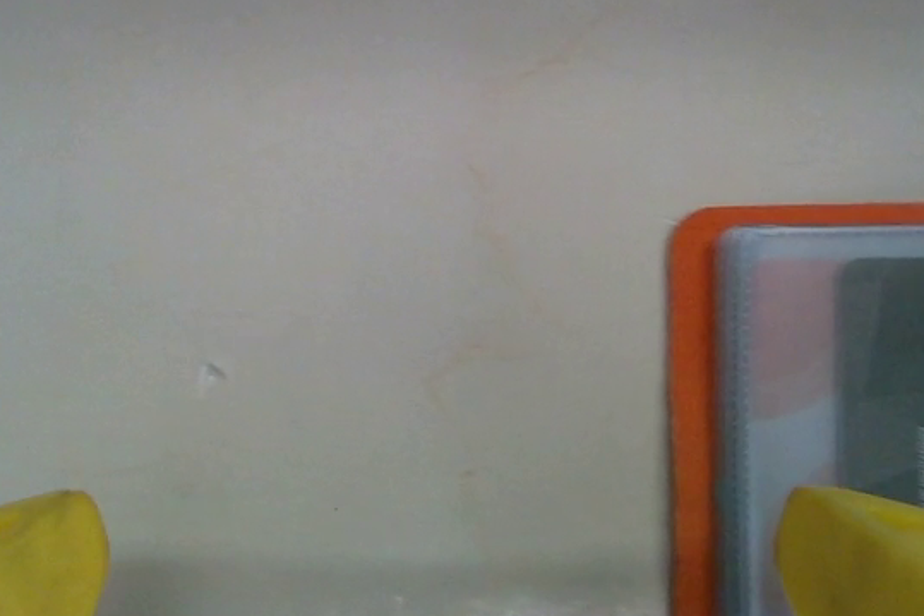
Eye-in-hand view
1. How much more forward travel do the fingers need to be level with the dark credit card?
About 3.3 cm.
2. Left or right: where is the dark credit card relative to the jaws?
Right.
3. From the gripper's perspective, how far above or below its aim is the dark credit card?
0.2 cm up.
